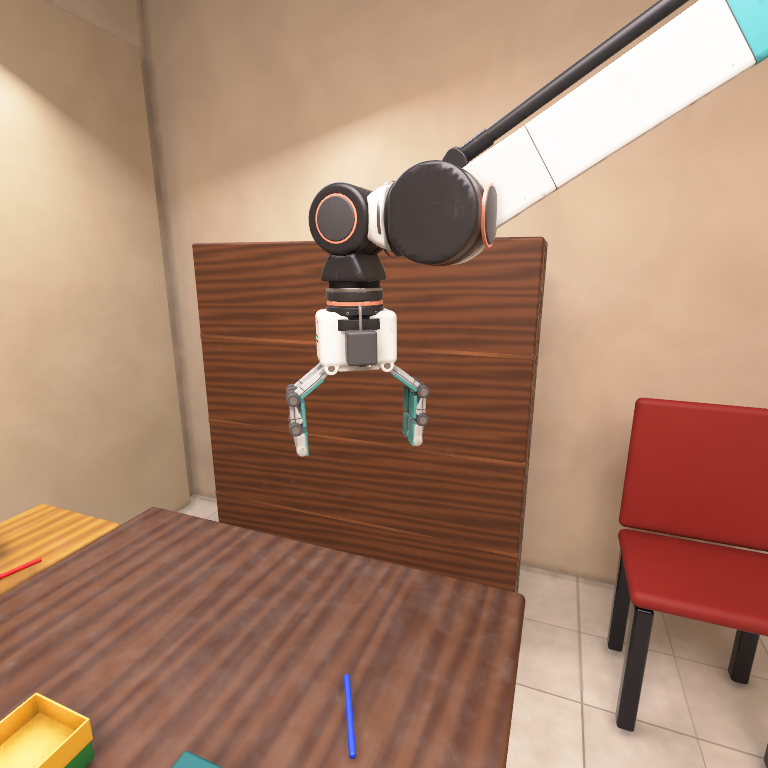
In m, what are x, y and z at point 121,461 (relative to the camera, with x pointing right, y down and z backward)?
(-1.284, 0.379, -2.261)

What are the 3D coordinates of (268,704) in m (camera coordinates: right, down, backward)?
(-0.175, 0.486, -0.701)

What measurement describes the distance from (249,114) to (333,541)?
6.418ft

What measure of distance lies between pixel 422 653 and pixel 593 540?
4.992ft

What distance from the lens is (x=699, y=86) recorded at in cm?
36.2

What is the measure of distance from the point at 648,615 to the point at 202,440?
232.9 centimetres

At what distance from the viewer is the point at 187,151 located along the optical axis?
2310 millimetres

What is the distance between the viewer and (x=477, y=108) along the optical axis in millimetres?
1803

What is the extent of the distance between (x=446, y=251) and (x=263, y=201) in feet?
6.772

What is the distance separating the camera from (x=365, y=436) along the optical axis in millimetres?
1711

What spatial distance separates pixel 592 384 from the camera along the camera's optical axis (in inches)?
74.24

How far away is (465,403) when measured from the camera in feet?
5.066

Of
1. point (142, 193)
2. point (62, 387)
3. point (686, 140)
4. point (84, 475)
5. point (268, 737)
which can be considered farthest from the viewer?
point (142, 193)

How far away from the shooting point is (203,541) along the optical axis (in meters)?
1.116

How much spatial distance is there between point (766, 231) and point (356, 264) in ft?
5.830

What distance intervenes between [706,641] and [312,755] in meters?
1.777

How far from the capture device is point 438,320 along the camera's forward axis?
151.2 centimetres

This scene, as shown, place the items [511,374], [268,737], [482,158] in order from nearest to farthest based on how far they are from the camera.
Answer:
1. [482,158]
2. [268,737]
3. [511,374]

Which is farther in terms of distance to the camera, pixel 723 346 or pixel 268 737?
pixel 723 346

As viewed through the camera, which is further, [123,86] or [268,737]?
[123,86]

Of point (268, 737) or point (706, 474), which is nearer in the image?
point (268, 737)

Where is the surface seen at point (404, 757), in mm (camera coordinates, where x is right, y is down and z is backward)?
(28, 506, -626)

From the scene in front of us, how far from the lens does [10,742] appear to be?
0.608m
